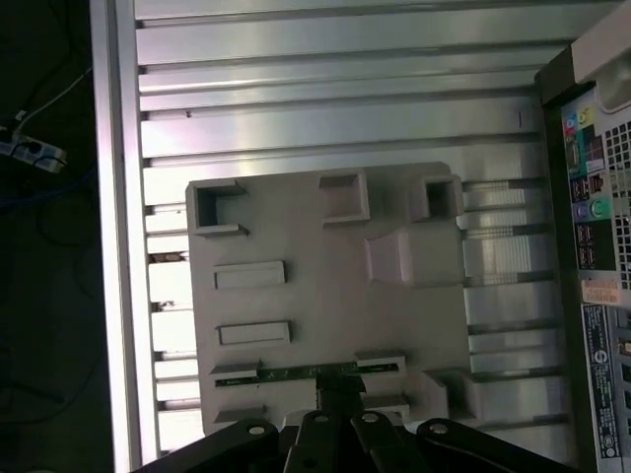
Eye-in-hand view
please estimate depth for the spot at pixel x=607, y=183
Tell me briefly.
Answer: Looks like 27.2 cm.
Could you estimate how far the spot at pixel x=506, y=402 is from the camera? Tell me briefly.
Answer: 31.9 cm, roughly.
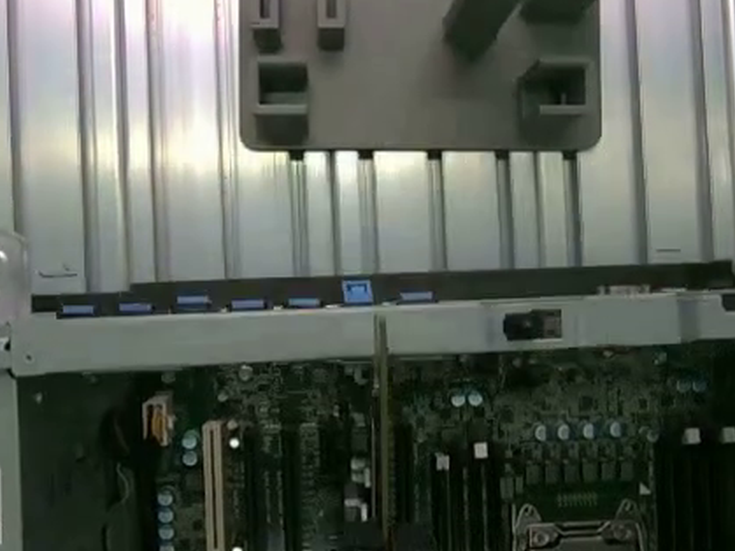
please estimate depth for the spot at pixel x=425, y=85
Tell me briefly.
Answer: Looks like 40.2 cm.
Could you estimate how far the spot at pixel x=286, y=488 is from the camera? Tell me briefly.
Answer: 36.8 cm, roughly.
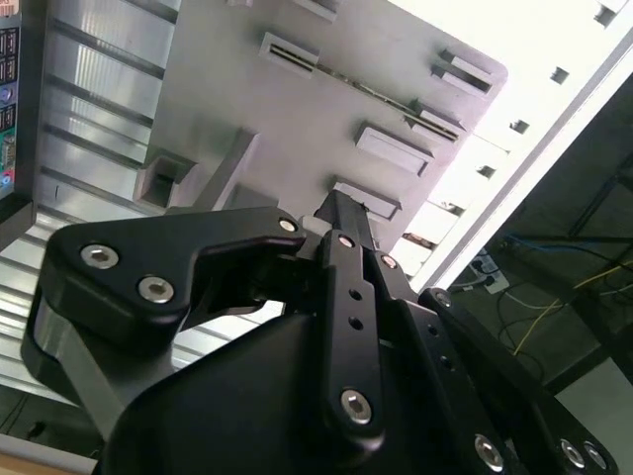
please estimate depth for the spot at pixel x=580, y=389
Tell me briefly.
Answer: Looks like 159.5 cm.
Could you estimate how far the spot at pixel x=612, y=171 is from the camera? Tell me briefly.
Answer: 111.1 cm, roughly.
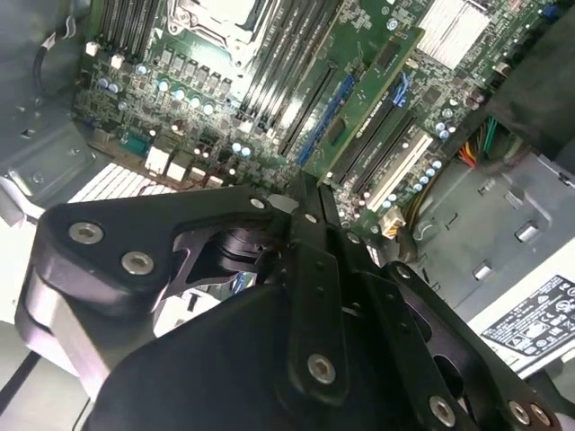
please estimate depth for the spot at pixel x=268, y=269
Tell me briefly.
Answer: Looks like 11.7 cm.
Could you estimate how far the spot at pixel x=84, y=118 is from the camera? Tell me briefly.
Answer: 32.5 cm, roughly.
